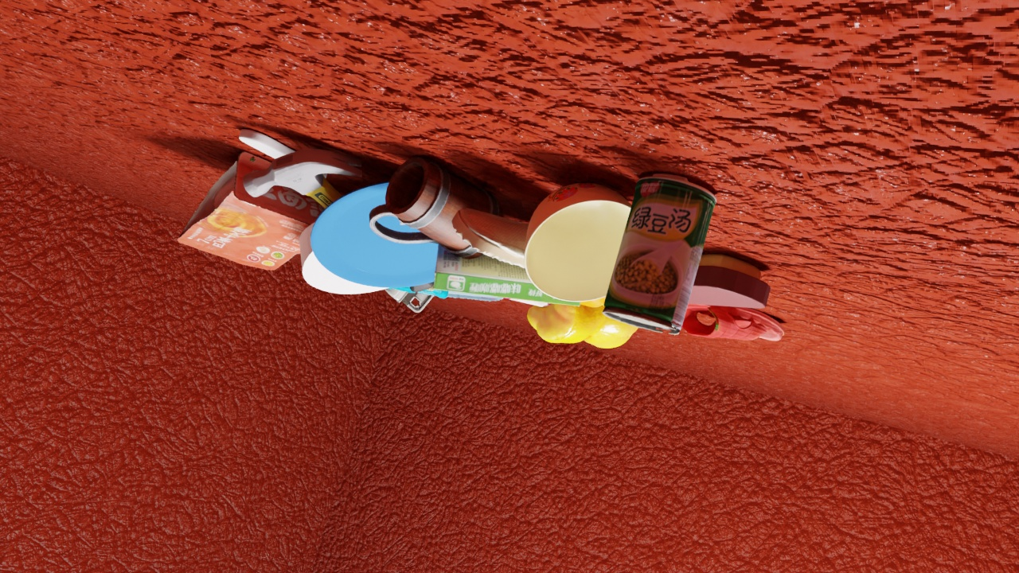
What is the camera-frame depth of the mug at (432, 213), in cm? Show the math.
Edges: (371, 211), (479, 253)
True size across the line of sight ≈ 12.8 cm
Size in the image = √((479 − 371)² + (253 − 211)²) = 116 px
Focal length ≈ 730 px
Depth = focal length × true size / size in the image = 730 × 12.8 / 116 = 80.6 cm
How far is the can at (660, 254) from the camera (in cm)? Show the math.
Edges: (679, 176), (639, 328)
True size across the line of sight ≈ 13.1 cm
Size in the image = √((679 − 639)² + (328 − 176)²) = 157 px
Depth = focal length × true size / size in the image = 730 × 13.1 / 157 = 60.9 cm
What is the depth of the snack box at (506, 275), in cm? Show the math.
Edges: (435, 274), (579, 303)
True size across the line of sight ≈ 17.5 cm
Size in the image = √((579 − 435)² + (303 − 274)²) = 147 px
Depth = focal length × true size / size in the image = 730 × 17.5 / 147 = 86.9 cm
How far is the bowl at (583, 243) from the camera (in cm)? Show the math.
Edges: (578, 184), (578, 302)
True size across the line of sight ≈ 11.2 cm
Size in the image = 302 − 184 = 118 px
Depth = focal length × true size / size in the image = 730 × 11.2 / 118 = 69.3 cm
